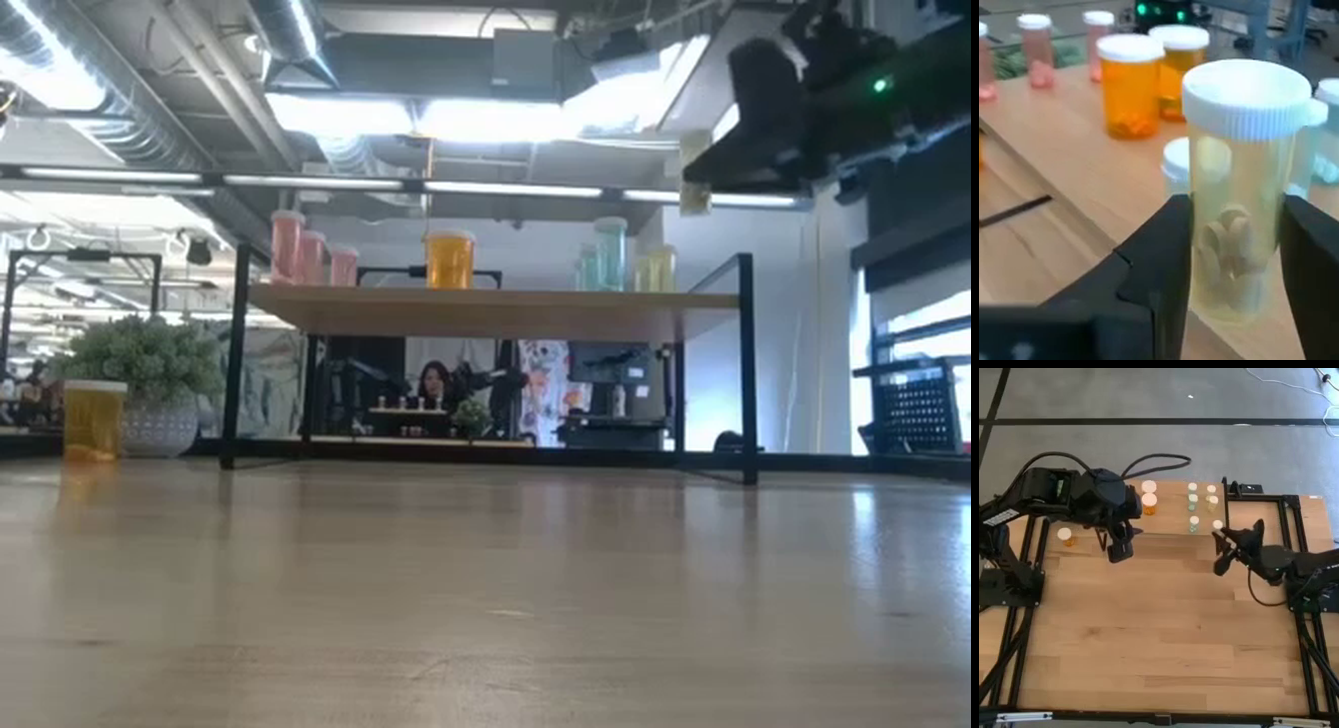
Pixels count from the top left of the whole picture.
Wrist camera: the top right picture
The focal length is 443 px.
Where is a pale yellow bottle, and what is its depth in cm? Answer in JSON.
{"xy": [1241, 193], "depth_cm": 10.0}
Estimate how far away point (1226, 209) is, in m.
0.10
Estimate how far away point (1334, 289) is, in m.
0.08
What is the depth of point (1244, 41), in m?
3.95
